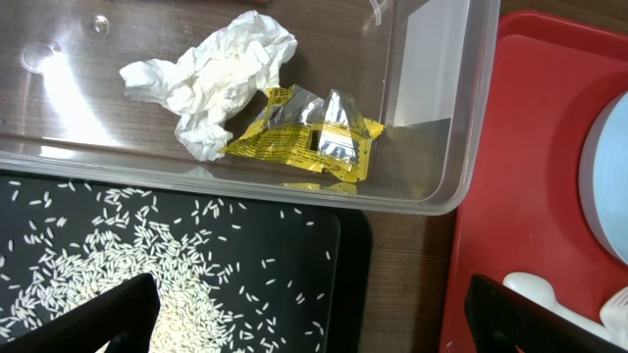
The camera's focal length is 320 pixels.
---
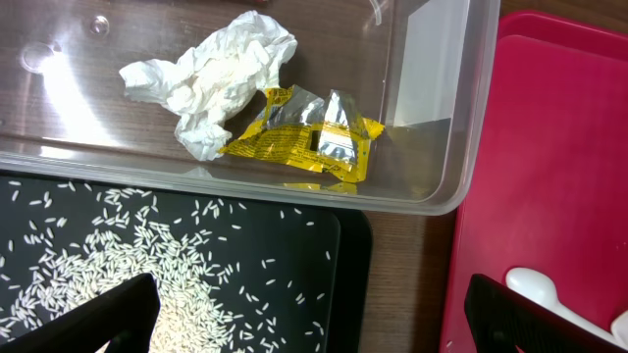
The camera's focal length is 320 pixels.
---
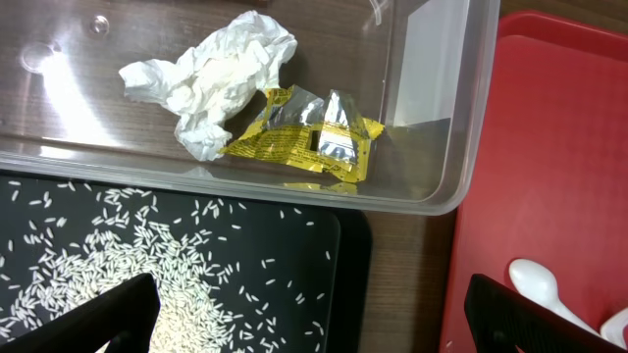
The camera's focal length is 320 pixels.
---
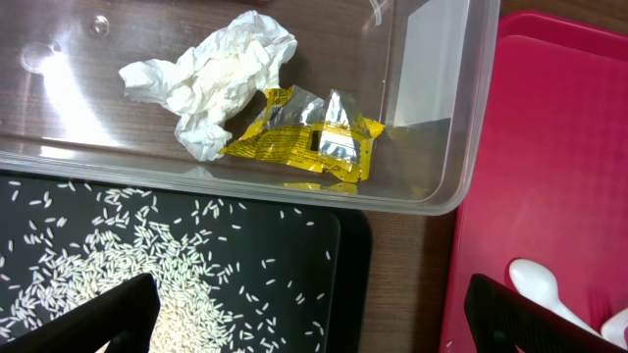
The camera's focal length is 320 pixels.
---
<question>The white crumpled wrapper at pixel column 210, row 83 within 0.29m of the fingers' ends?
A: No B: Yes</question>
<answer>B: Yes</answer>
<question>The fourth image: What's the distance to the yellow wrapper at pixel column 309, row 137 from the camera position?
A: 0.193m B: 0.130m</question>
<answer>A: 0.193m</answer>
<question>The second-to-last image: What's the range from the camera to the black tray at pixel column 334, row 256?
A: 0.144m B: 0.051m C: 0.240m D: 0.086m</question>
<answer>C: 0.240m</answer>
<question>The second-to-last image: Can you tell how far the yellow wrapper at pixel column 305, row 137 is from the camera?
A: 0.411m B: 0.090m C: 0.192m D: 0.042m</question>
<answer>C: 0.192m</answer>
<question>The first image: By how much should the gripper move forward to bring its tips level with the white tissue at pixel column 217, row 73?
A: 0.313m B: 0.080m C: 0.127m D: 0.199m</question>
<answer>C: 0.127m</answer>
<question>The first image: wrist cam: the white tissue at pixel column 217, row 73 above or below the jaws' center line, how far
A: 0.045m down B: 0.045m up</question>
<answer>B: 0.045m up</answer>
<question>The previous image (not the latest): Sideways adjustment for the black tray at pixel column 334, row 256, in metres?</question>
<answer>0.015m to the right</answer>
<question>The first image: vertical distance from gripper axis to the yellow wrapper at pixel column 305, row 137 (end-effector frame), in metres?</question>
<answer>0.009m up</answer>
